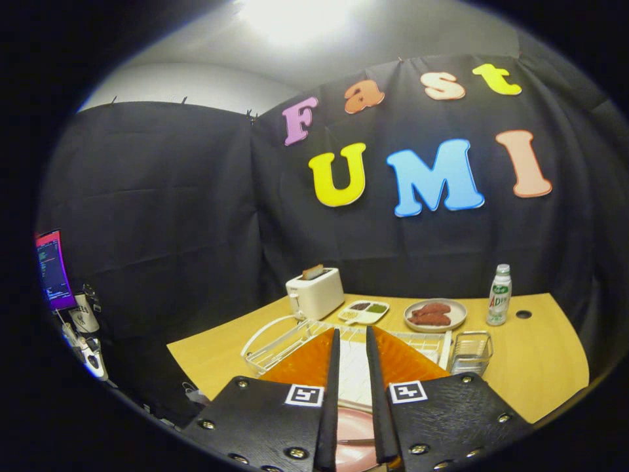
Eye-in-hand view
closest between point (194, 325) and the white toaster near (316, 293) ... the white toaster near (316, 293)
estimated 3D distance, the bottle near (499, 296) to the white toaster near (316, 293) ... 567 millimeters
the bottle near (499, 296) depth estimate ... 363 millimeters
measured distance point (488, 212) to point (194, 325) ... 1495 millimeters
which farther point (255, 242) or point (398, 113) ... point (255, 242)
closest to lens, point (233, 198) or point (488, 212) ... point (488, 212)
point (306, 391) distance from viewpoint ... 62 millimeters
point (233, 198) ↔ point (348, 92) distance ... 961 millimeters
